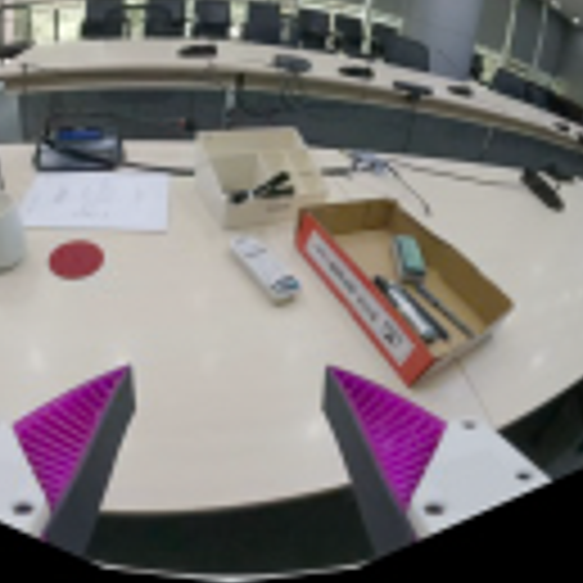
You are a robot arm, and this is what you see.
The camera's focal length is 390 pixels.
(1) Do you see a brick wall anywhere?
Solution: No
(2) Could you estimate how far the open brown cardboard box near (363,246) is from the camera, in millimeters? Use a full sentence. Answer 'skip' if you can't see it.
Solution: The open brown cardboard box near (363,246) is at a depth of 730 mm.
(3) Measure how far the point at (119,137) and the point at (341,101) are from each other. (Unit: millimeters) Use a full sentence.
Solution: The point at (341,101) lies at a distance from the point at (119,137) of about 1679 mm.
(4) does the camera sit more than 1000 mm from the point at (418,250)
Solution: No
(5) Estimate the real-world distance between the point at (494,169) and the wide pale bench near (178,332). (Unit: millimeters) Use a full sentence. Answer 'skip' if you can't see it.
Solution: The estimated distance from the wide pale bench near (178,332) to the point at (494,169) is 1296 mm.
(6) Not the pixel distance, the real one: how far is the open orange-walled cardboard tray near (413,286) from the point at (142,286), in millimeters? Use a full sentence. Answer 'skip' if you can't see it.
Solution: The point at (142,286) lies at a distance from the open orange-walled cardboard tray near (413,286) of about 443 mm.
